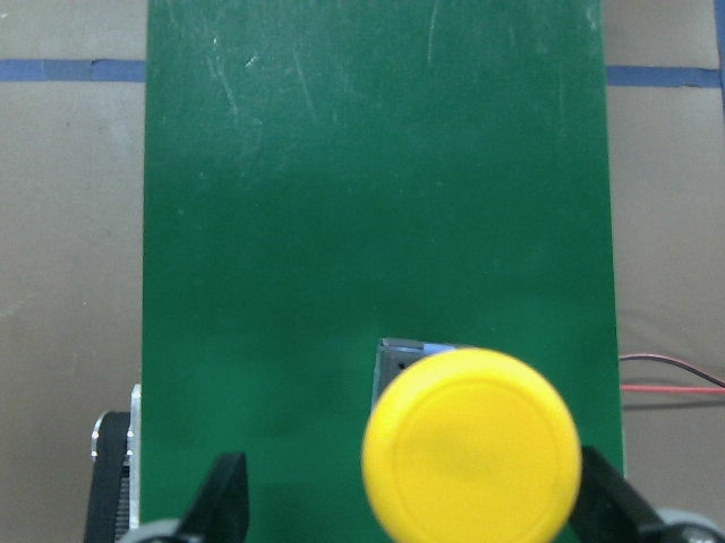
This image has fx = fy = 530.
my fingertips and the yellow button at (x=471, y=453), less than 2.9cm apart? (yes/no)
No.

